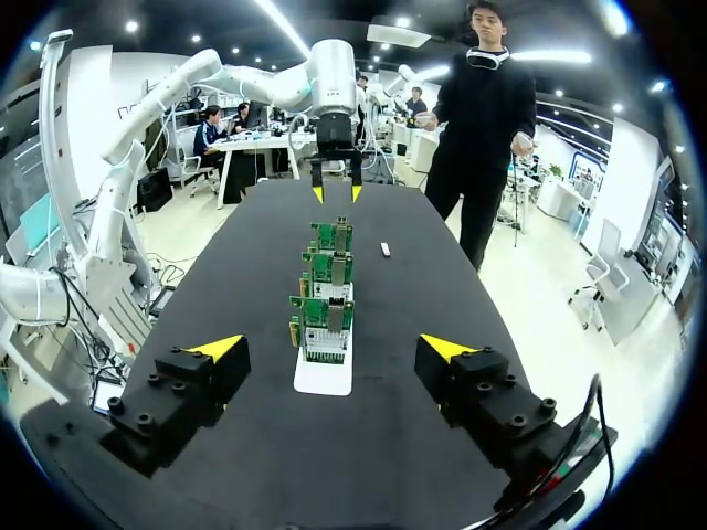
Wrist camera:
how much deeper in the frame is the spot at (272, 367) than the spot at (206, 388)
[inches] Roughly 9.6 inches
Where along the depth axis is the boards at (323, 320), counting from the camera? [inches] Roughly 9.4 inches
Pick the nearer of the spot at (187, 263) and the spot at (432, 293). The spot at (432, 293)
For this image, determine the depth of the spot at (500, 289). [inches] Roughly 60.4 inches
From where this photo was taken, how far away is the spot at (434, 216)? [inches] Roughly 27.9 inches
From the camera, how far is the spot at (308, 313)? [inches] Roughly 9.2 inches
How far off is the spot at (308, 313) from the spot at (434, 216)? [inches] Roughly 24.1 inches
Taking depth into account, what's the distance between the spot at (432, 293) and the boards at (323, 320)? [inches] Roughly 11.2 inches
